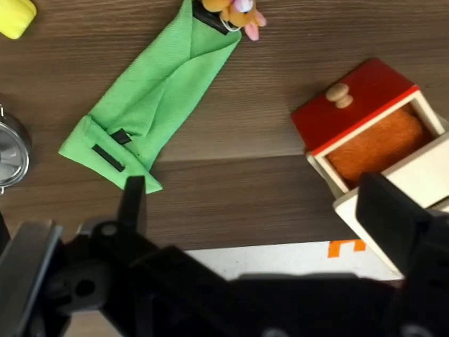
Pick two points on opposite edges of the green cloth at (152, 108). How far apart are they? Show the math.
True size ≈ 22.1 cm
Edge pixels: (104, 176), (212, 28)
Apparent size = √((212 − 104)² + (176 − 28)²) = 183 px
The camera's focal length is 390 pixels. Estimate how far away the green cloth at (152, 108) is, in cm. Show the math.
Distance = focal length × true size ÷ apparent size = 390 × 22.1 ÷ 183 = 47.1 cm
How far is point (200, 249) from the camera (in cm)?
60.2
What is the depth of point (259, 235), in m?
0.593
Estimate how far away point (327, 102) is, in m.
0.444
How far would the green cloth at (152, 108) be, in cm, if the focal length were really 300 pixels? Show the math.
Distance = focal length × true size ÷ apparent size = 300 × 22.1 ÷ 183 = 36.2 cm
